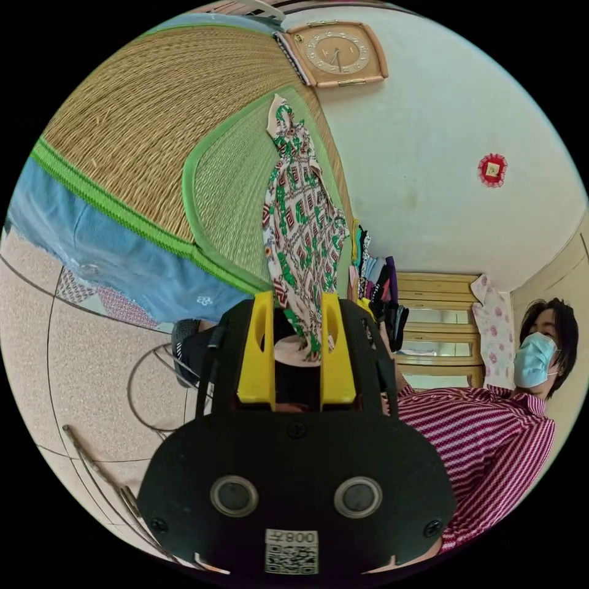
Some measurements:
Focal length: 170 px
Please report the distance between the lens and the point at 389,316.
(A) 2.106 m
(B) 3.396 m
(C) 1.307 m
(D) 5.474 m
C
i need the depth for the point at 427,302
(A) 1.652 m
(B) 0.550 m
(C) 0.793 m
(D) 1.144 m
A
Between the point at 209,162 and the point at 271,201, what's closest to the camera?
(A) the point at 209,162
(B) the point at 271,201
A
